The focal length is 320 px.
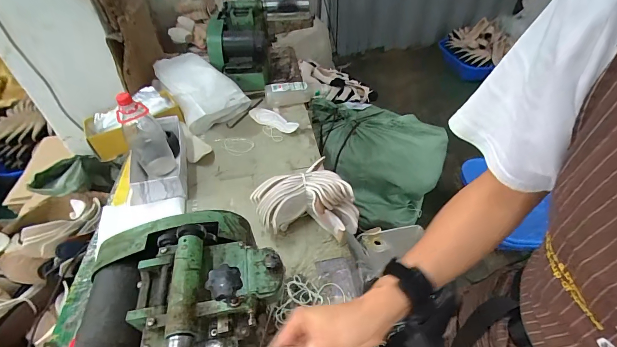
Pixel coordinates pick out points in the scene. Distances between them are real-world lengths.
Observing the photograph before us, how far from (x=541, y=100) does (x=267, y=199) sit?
55.4 cm

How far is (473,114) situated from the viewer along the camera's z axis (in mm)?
347

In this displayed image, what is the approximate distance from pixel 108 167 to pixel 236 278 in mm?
1082

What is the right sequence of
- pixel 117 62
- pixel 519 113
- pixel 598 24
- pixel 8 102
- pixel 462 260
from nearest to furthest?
1. pixel 598 24
2. pixel 519 113
3. pixel 462 260
4. pixel 117 62
5. pixel 8 102

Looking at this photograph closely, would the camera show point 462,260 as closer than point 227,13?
Yes

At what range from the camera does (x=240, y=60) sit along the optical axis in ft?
3.898

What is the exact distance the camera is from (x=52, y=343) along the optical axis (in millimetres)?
615

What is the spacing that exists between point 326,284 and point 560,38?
574 millimetres

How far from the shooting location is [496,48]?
237.8cm

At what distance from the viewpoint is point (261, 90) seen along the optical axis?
123.3 cm

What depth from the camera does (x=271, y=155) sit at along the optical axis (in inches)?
38.85

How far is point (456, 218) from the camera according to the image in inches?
14.46

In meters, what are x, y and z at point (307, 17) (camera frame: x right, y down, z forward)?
(-0.003, -0.590, 1.207)

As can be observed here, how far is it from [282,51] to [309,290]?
1.157m

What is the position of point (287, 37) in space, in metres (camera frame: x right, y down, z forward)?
(-0.130, -0.841, 1.985)

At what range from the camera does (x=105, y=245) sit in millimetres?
532

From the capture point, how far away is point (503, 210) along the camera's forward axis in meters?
0.366

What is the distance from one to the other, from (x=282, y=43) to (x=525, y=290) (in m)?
1.943

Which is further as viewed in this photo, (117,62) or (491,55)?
(491,55)

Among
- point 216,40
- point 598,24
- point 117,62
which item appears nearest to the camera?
point 598,24

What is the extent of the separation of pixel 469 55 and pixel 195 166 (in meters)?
2.264

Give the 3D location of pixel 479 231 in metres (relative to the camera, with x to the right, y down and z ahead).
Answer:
(0.194, 0.065, 0.363)

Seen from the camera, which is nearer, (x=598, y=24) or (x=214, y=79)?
(x=598, y=24)
